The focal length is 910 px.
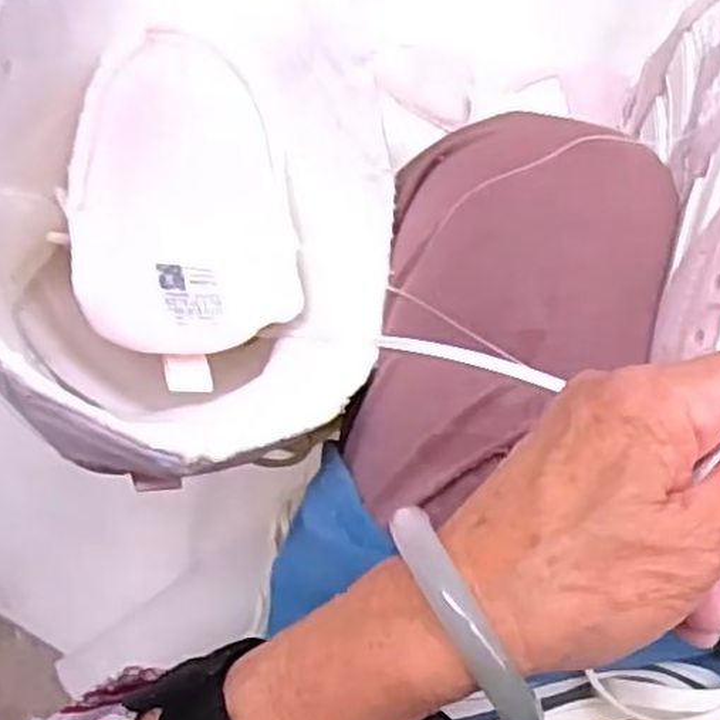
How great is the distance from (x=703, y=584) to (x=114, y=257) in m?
0.221

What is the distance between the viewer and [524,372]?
0.291 m

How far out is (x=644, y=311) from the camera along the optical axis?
29.6cm

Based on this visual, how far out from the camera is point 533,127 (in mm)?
318

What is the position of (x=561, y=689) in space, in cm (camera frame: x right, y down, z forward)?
(6.9, 11.2, 29.1)

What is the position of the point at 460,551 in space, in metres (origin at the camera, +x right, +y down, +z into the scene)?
(0.025, 0.047, 0.215)

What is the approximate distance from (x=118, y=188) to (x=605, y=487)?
203 millimetres

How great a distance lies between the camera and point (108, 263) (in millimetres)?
328

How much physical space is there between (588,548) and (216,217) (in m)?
0.205

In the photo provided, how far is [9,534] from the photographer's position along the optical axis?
0.797m

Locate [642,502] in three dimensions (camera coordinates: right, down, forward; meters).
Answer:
(0.066, 0.033, 0.202)

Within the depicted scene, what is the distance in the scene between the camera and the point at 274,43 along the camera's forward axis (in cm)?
34.6

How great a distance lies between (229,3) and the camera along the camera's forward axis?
348mm

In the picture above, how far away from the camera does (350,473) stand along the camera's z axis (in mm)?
338

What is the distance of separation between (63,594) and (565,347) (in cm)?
63.0

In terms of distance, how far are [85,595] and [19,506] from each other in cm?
9.0

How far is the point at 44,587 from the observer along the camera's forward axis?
79.9 cm

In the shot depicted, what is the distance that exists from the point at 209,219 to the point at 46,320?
0.243 feet
